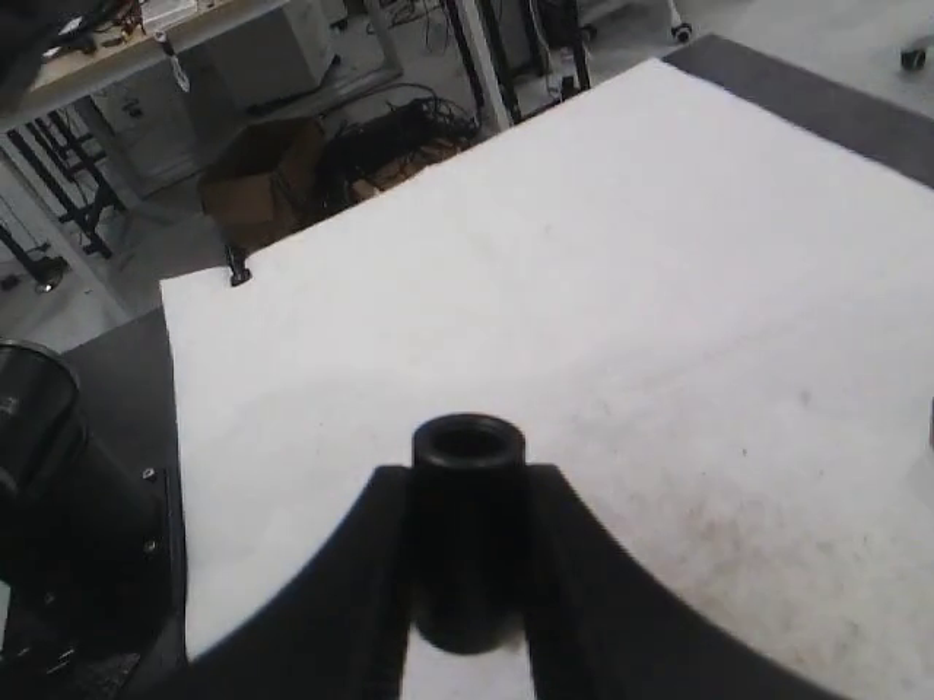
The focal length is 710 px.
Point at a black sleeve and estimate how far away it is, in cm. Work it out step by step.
Location: (467, 533)
Edge pixels: (470, 413), (470, 654)
Size in the image = 654 - 413 = 241 px
True size ≈ 3.7 cm
Depth = focal length × true size / size in the image = 710 × 3.7 / 241 = 10.9 cm
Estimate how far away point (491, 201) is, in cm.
71.6
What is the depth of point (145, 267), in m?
2.378
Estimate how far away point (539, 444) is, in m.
0.480
